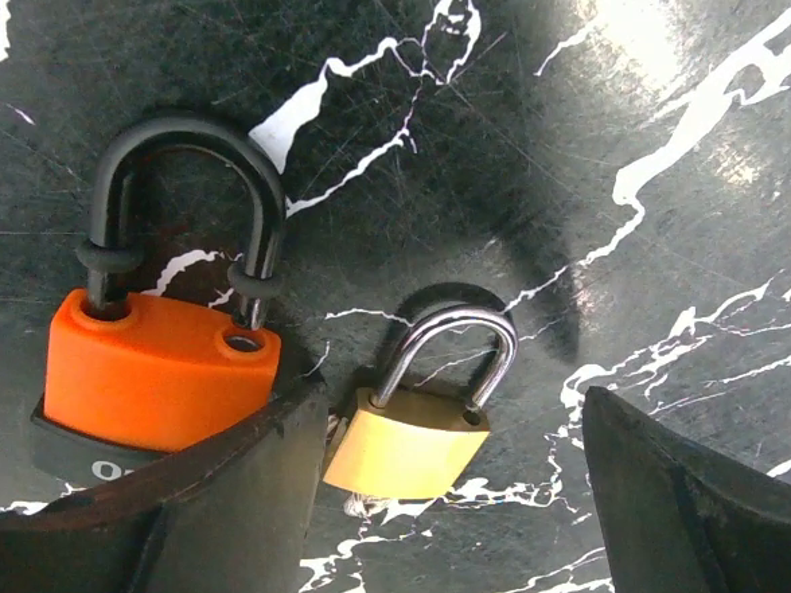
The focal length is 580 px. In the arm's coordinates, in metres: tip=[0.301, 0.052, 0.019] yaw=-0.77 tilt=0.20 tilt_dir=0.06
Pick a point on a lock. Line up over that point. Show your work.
Lock: pixel (409, 443)
Spot straight below the gripper: (451, 397)
Error right in the picture ≈ -0.011 m
Error up in the picture ≈ -0.005 m
Picture right, in the arm's axes = (cos(yaw), sin(yaw)) = (cos(-0.77), sin(-0.77)) = (0.718, -0.696)
Picture up, in the arm's axes = (-sin(yaw), cos(yaw)) = (0.696, 0.718)
Move = error right * picture right + error up * picture up = -0.011 * (0.718, -0.696) + (-0.005) * (0.696, 0.718) = (-0.011, 0.004) m
New position = tip + move = (0.301, 0.052) + (-0.011, 0.004) = (0.290, 0.056) m
Length of the move = sqrt((-0.011)^2 + 0.004^2) = 0.012 m
Lined up to begin with (within 0.02 m)? 0.012 < 0.02, so yes
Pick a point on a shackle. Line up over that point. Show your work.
Shackle: pixel (179, 131)
Spot straight below the gripper: (451, 397)
Error right in the picture ≈ -0.046 m
Error up in the picture ≈ 0.073 m
Picture right, in the arm's axes = (cos(yaw), sin(yaw)) = (cos(-0.77), sin(-0.77)) = (0.718, -0.696)
Picture up, in the arm's axes = (-sin(yaw), cos(yaw)) = (0.696, 0.718)
Move = error right * picture right + error up * picture up = -0.046 * (0.718, -0.696) + 0.073 * (0.696, 0.718) = (0.018, 0.084) m
New position = tip + move = (0.301, 0.052) + (0.018, 0.084) = (0.319, 0.136) m
Length of the move = sqrt(0.018^2 + 0.084^2) = 0.086 m
Lined up to begin with (within 0.02 m)? 0.086 >= 0.02, so no
